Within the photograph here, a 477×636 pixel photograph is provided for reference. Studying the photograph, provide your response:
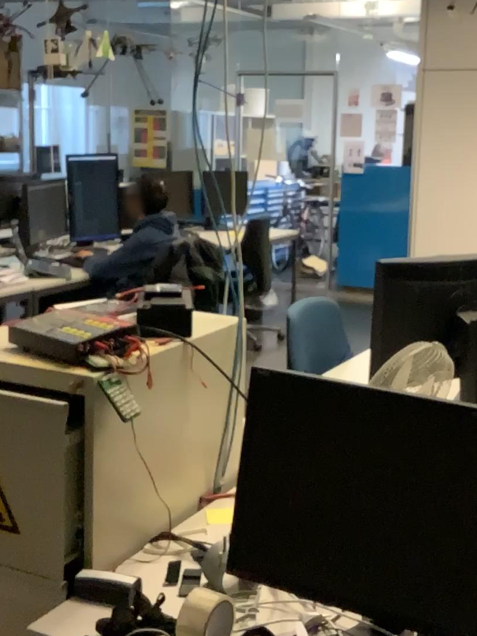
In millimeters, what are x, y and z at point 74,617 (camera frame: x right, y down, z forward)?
(-275, 501, 1625)

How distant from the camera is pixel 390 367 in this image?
204 cm

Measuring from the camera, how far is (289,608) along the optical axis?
1.63m

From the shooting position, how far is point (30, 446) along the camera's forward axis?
5.78 feet

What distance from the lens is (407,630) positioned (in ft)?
4.91

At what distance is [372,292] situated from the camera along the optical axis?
8.32ft

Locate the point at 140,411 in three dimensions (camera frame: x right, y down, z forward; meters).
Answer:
(-0.19, 0.18, 1.88)

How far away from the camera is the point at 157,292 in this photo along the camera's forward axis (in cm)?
206

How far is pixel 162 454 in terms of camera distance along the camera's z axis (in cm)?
200

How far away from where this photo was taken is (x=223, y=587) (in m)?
1.72

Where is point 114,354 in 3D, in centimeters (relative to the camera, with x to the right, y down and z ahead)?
(-24, 7, 184)

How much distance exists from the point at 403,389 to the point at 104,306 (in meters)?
0.64

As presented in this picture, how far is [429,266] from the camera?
256 cm
